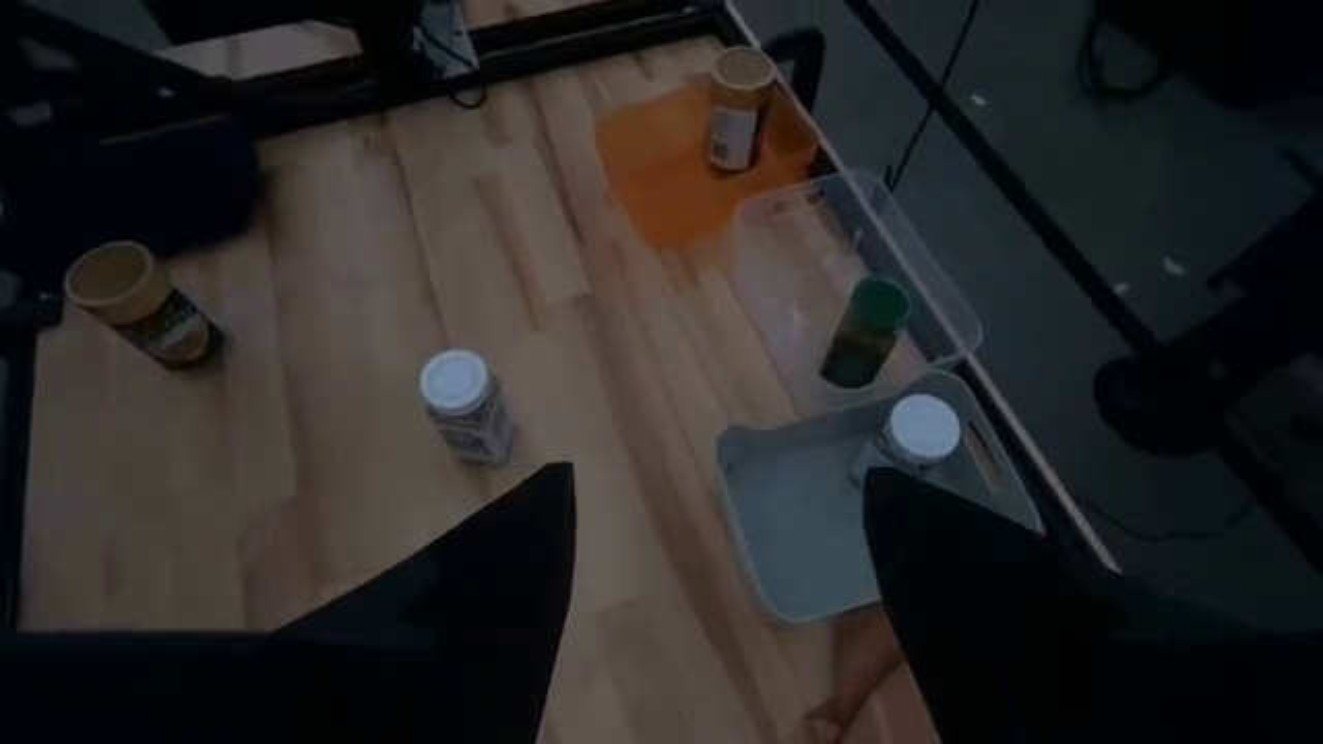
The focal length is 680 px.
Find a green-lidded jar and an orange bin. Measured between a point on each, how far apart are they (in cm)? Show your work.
Green-lidded jar: at (875, 319), depth ≈ 48.0 cm
Orange bin: at (677, 197), depth ≈ 66.9 cm
Offset in the image plane ≈ 19.5 cm
Depth offset = 66.9 - 48.0 = 18.9 cm
Straight-line distance = √(offset in the image plane² + depth offset²) = √(19.5² + 18.9²) = 27.2 cm
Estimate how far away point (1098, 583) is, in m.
0.067
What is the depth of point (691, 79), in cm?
76.1
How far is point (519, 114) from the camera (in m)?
0.728
